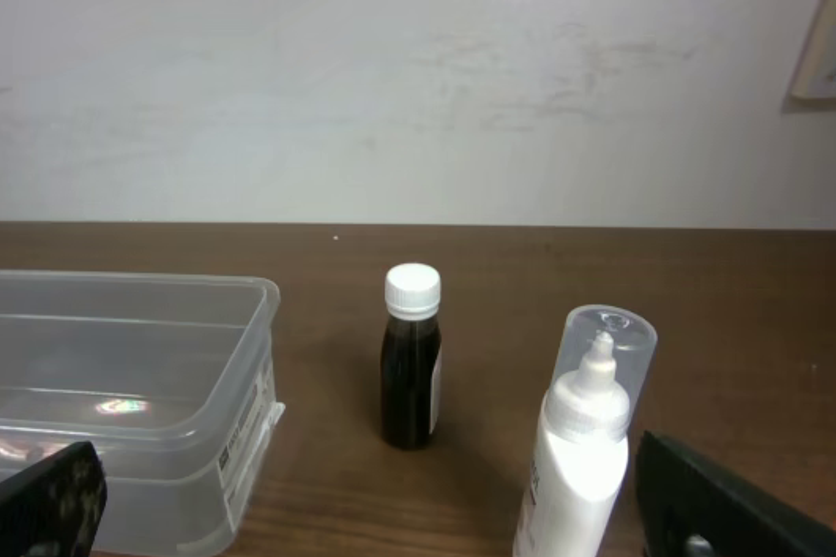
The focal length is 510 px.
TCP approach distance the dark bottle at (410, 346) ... 172 mm
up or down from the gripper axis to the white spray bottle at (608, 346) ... down
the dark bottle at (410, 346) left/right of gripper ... right
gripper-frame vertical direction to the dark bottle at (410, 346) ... down
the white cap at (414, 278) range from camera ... 277 mm
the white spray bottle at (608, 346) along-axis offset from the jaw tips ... 78 mm
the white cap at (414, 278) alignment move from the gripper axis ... right: 34 mm, down: 42 mm
